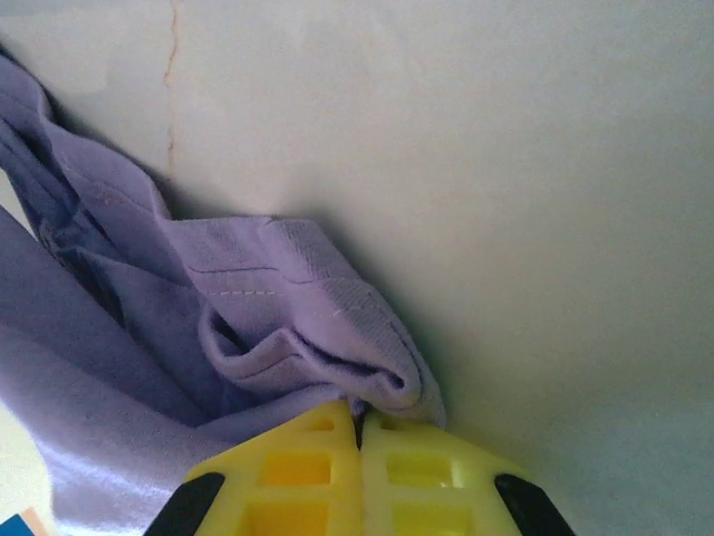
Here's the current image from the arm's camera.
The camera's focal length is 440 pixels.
Point column 221, row 298 sits 0.103 meters from the camera.
Point column 75, row 436 sits 0.100 meters from the camera.
Point column 143, row 229 sits 0.119 meters from the camera.
